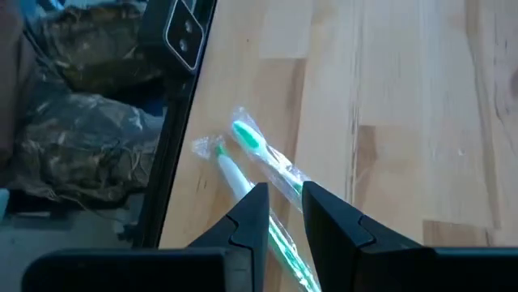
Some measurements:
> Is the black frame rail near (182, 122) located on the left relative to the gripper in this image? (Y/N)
Y
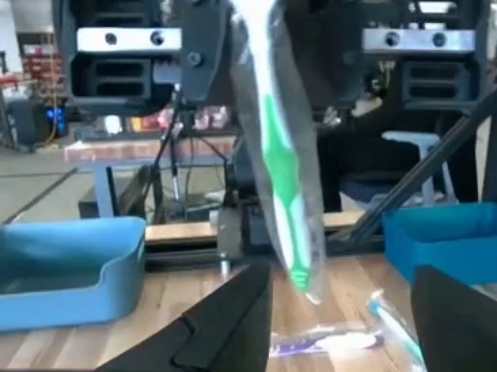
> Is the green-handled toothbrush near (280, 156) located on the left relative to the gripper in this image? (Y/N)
Y
